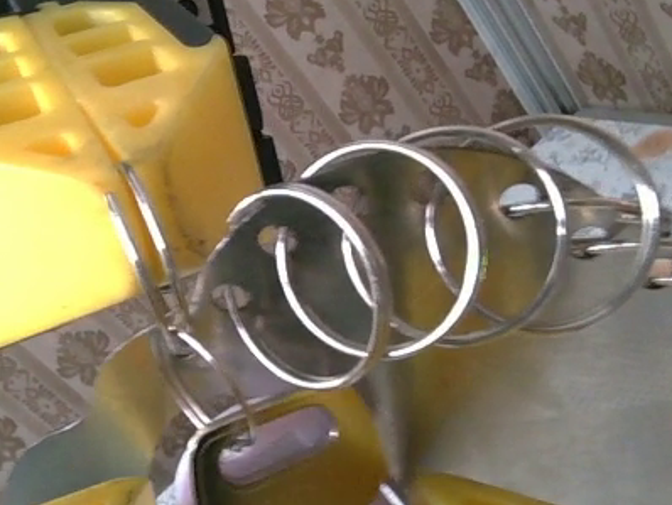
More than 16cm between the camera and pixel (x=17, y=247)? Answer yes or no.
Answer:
no
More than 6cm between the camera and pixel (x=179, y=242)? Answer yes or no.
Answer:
yes
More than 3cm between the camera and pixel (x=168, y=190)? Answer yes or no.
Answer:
yes
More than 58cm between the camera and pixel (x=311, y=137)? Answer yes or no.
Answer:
yes
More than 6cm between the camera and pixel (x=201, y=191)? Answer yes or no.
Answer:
yes
